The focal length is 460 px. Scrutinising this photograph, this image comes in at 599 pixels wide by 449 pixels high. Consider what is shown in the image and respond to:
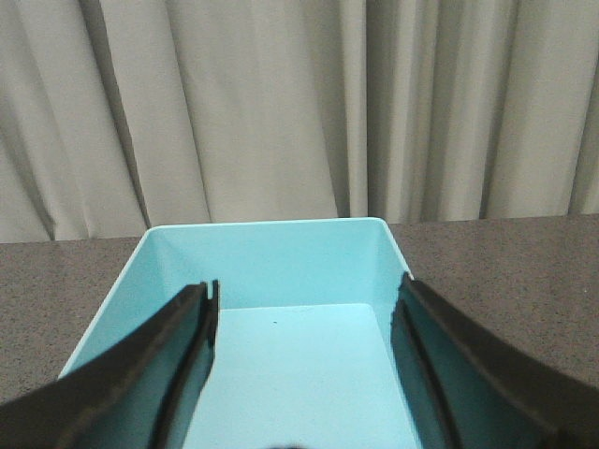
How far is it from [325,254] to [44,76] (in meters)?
0.411

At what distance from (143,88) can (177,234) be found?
222mm

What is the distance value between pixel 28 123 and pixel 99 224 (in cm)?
16.2

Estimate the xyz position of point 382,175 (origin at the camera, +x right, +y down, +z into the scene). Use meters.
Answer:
(0.125, -0.043, 0.700)

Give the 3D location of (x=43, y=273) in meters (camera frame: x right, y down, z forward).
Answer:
(-0.327, 0.089, 0.589)

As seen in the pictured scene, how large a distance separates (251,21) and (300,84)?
0.099m

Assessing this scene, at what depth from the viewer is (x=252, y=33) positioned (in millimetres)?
585

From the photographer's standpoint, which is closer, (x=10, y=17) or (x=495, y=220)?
(x=10, y=17)

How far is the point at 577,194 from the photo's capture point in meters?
0.717

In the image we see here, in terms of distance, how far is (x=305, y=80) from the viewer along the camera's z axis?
60.6cm

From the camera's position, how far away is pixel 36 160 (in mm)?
632

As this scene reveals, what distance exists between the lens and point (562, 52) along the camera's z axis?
1.990 ft

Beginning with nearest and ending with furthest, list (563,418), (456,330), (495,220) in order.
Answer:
(563,418) → (456,330) → (495,220)

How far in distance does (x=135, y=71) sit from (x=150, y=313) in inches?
12.06

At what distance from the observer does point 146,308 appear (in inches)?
16.65

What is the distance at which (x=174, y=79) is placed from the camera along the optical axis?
59.0 cm

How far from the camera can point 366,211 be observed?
2.329ft

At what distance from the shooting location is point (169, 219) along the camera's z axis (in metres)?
0.668

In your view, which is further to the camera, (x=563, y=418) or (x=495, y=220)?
(x=495, y=220)

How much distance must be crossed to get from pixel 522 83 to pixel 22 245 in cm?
74.3

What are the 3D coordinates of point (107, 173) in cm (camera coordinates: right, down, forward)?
(-26.2, -4.1, 62.6)

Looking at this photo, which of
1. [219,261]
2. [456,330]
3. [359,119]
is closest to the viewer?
[456,330]

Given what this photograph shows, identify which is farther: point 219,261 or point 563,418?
point 219,261
